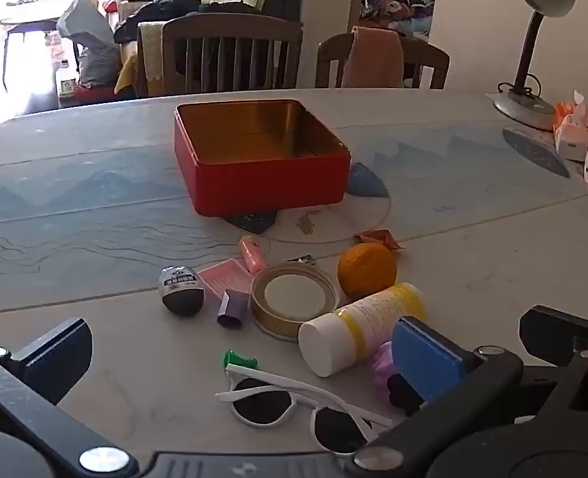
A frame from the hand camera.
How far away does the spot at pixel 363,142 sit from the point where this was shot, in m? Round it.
0.71 metres.
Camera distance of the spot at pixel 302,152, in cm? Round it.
64 centimetres.
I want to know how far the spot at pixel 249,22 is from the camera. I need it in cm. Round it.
134 centimetres.
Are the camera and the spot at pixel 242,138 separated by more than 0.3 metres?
Yes.
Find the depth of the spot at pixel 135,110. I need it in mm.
716 millimetres.
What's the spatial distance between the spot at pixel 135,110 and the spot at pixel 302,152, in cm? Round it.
29 centimetres.
